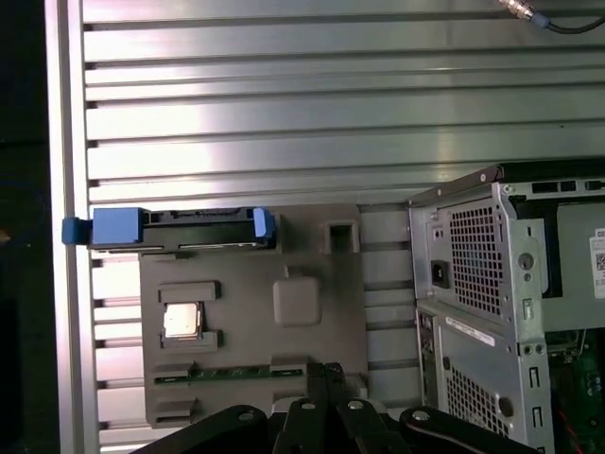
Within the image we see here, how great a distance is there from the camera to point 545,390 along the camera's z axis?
20.4 centimetres

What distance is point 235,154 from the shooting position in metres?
0.373

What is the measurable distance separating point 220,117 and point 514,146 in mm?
305

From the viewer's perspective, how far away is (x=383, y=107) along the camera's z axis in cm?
38.1

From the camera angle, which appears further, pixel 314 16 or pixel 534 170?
pixel 314 16

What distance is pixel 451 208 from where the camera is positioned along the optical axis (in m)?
0.307

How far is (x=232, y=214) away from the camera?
0.220m

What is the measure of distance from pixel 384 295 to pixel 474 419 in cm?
13.9

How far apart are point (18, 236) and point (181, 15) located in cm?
107.2

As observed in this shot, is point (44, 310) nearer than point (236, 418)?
No

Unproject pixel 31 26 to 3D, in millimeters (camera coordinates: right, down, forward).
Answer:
(-845, -639, 1154)

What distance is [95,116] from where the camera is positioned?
370 mm

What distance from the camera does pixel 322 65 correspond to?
37.9 cm

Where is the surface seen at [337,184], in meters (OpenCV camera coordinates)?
(0.035, -0.047, 0.377)

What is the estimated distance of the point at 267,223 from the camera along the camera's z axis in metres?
0.216

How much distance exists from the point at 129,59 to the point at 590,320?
0.441m

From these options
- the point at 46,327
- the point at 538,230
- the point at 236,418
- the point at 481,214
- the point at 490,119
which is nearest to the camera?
the point at 236,418

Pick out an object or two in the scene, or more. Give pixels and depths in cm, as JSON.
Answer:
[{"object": "memory stick", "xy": [237, 372], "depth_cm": 34.4}, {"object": "disk", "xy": [175, 228], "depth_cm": 21.9}, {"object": "holder", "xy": [247, 331], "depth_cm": 36.1}, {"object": "processor chip", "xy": [181, 323], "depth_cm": 34.9}]
